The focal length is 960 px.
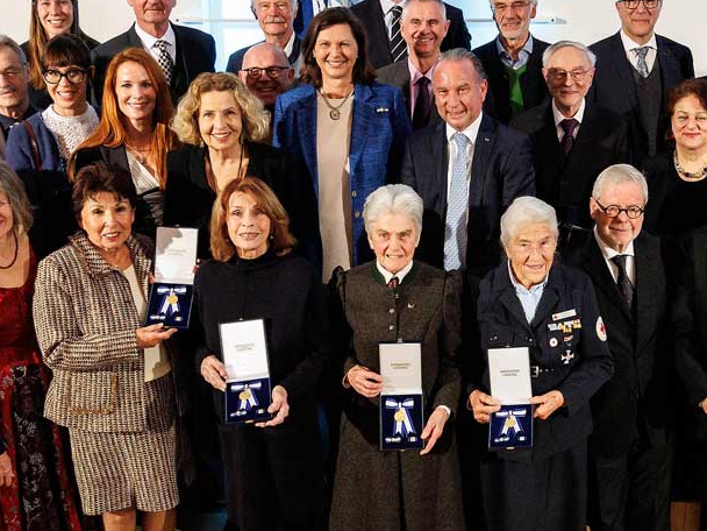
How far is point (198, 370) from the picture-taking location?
305 cm

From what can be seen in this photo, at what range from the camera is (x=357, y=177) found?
11.8ft

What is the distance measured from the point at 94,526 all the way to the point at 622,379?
1794 millimetres

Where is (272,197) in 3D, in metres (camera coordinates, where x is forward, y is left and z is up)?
(2.81, 0.22, 0.20)

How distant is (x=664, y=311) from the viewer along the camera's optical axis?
2.99m

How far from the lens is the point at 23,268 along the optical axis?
294 centimetres

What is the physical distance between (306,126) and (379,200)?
0.99 m

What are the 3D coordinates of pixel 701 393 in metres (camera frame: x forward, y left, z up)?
(2.92, -1.11, -0.40)

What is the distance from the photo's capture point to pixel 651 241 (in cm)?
291

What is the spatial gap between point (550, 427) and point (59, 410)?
1.46 meters

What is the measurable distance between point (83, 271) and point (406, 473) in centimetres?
113

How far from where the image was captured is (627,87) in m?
4.16

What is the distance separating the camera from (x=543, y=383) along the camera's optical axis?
2797 millimetres

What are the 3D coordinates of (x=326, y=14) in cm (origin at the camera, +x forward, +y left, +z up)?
(354, 8, 92)

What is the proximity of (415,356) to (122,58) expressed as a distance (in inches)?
56.8

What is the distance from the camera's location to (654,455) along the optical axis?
3080 mm

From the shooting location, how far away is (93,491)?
3038mm
